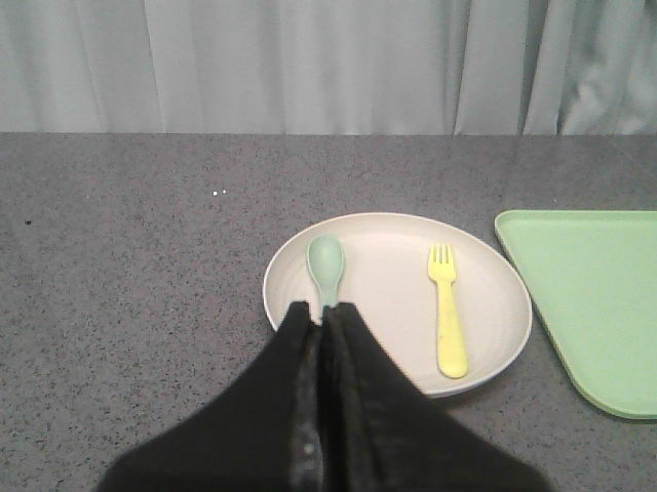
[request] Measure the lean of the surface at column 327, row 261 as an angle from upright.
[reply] 74 degrees
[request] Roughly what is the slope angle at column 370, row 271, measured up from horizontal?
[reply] 7 degrees
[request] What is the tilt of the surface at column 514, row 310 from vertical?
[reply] 37 degrees
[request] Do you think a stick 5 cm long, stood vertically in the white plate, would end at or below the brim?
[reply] no
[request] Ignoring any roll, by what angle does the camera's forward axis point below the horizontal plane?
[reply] 36 degrees
